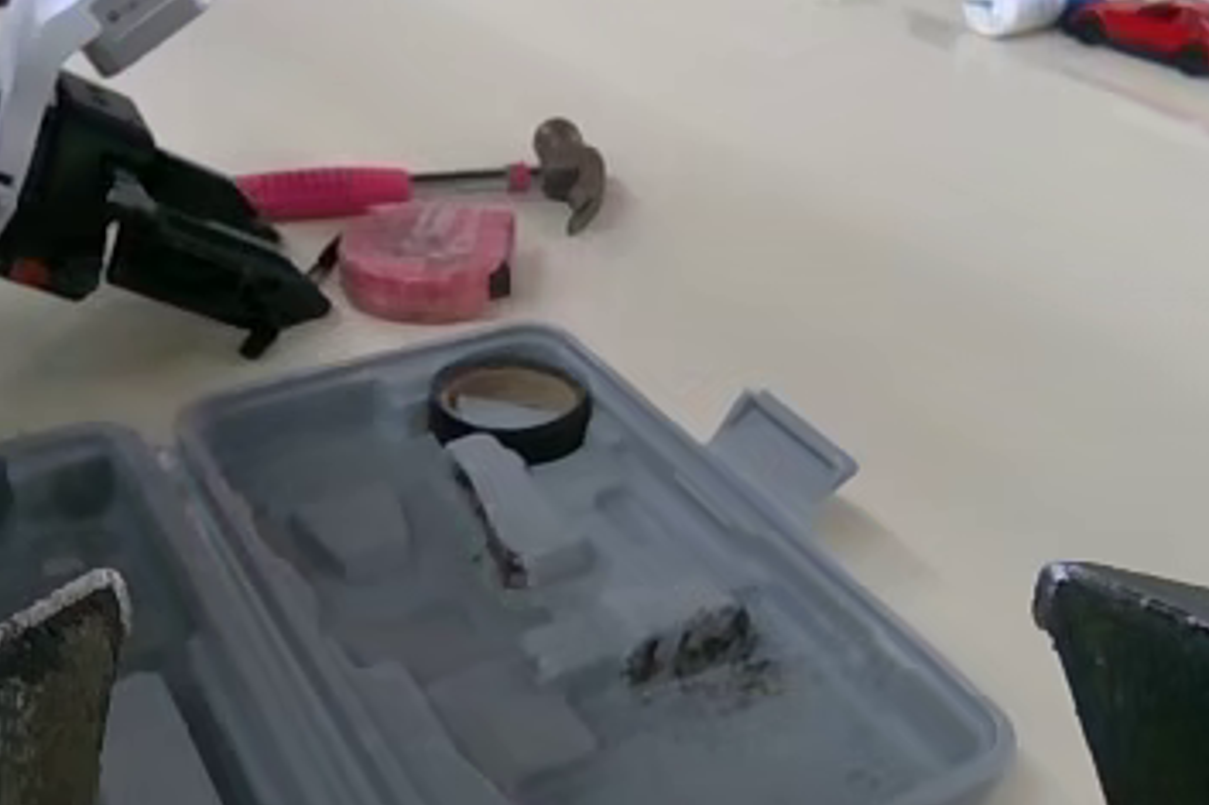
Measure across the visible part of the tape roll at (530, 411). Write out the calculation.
Real span ≈ 4.5 cm
Opposite edges: (434, 389), (588, 424)
Span in the image = √((588 − 434)² + (424 − 389)²) = 158 px
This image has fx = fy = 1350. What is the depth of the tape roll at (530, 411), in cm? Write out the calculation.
Depth = focal length × real span / span in the image = 1350 × 4.5 / 158 = 38.4 cm
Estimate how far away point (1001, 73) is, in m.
0.68
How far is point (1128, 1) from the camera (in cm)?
69.3
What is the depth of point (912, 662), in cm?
29.0
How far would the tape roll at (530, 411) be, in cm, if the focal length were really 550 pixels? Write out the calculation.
Depth = focal length × real span / span in the image = 550 × 4.5 / 158 = 15.7 cm
